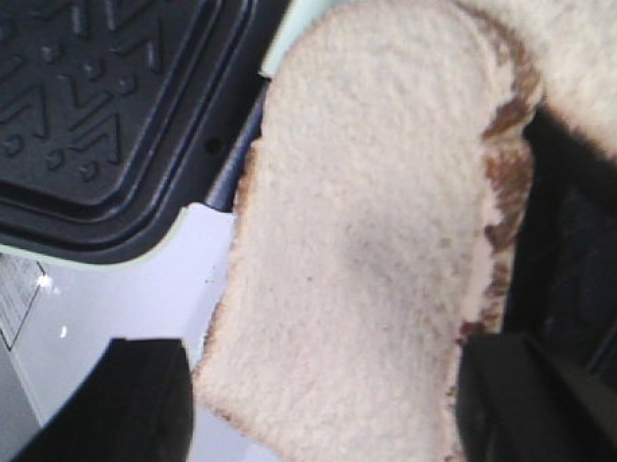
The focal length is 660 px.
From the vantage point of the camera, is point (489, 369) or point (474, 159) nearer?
point (489, 369)

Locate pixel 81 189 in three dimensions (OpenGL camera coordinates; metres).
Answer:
(-0.077, 0.014, -0.227)

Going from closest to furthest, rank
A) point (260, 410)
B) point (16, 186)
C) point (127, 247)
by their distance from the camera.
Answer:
point (260, 410)
point (16, 186)
point (127, 247)

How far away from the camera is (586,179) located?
0.493ft

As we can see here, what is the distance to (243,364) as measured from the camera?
20.4 cm

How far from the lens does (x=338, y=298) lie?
181 mm

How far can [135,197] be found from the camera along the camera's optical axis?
234 mm

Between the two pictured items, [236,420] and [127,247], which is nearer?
[236,420]

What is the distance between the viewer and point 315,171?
0.19 meters

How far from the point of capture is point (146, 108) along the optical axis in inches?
8.81

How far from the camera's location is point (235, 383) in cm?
20.3

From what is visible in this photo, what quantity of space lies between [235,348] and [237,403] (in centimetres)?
1.7

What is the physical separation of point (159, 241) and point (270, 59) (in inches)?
3.00

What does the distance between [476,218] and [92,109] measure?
5.21 inches

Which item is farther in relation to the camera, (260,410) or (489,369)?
(260,410)

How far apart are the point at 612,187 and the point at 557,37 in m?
0.04

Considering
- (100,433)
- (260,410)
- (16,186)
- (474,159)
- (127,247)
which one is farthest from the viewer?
(127,247)

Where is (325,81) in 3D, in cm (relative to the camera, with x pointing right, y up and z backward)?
(0.5, 4.4, -19.1)

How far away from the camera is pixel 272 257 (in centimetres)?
20.3

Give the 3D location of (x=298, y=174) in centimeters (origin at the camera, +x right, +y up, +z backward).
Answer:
(-0.3, 1.7, -19.9)

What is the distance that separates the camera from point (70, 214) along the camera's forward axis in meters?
0.23

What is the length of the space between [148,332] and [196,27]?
17.8cm

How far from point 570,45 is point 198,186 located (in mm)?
136
